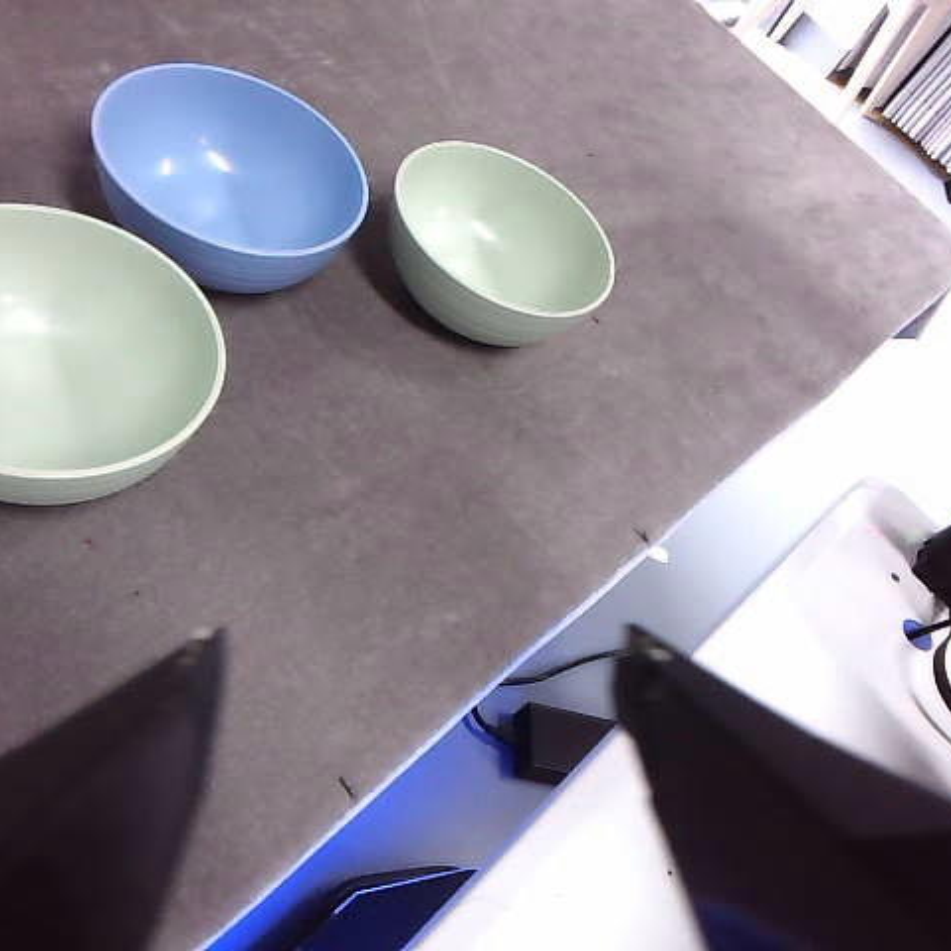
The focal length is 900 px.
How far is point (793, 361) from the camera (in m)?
0.647
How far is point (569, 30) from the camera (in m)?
0.820
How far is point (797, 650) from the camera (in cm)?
47.6
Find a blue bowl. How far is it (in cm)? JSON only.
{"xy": [228, 175], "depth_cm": 50.8}
